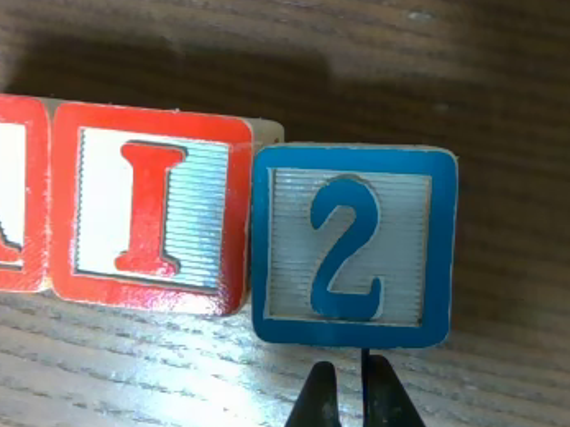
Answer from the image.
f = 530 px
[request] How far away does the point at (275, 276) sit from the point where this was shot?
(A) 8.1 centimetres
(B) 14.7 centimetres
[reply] (A) 8.1 centimetres
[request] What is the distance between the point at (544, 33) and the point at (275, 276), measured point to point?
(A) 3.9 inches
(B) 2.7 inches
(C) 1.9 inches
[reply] (B) 2.7 inches
